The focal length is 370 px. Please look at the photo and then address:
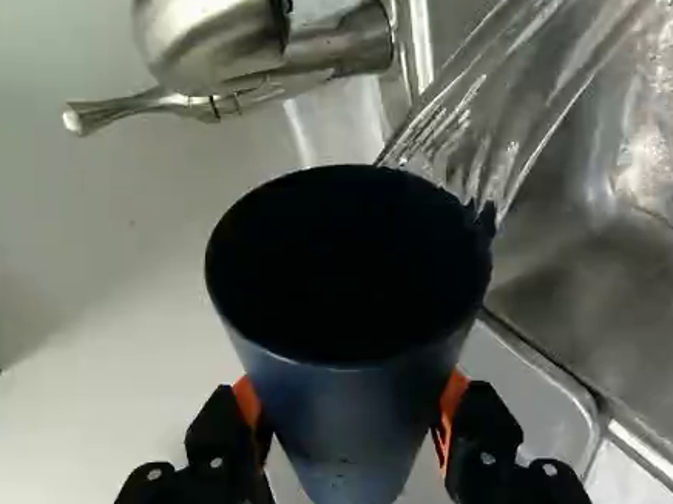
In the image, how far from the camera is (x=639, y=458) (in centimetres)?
27.1

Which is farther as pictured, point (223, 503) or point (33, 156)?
point (33, 156)

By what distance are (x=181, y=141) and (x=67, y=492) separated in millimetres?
543

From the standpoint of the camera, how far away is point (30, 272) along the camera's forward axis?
410 mm

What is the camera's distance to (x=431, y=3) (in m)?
0.314

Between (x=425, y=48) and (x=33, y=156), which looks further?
(x=33, y=156)

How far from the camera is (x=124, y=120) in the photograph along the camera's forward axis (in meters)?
0.398

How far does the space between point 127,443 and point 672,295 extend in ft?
2.329

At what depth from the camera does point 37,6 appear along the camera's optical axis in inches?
13.66

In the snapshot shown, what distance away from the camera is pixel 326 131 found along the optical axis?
45.6 centimetres

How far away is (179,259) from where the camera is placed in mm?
464

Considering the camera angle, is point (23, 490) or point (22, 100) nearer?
point (22, 100)

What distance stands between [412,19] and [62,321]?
0.485m

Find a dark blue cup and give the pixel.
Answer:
(349, 436)

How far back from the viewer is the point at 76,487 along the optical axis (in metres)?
0.520

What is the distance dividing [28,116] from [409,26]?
0.353m

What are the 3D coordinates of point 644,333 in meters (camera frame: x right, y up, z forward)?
(0.279, -0.074, 0.317)

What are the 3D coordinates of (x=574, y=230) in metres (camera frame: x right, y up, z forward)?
(0.277, 0.024, 0.428)
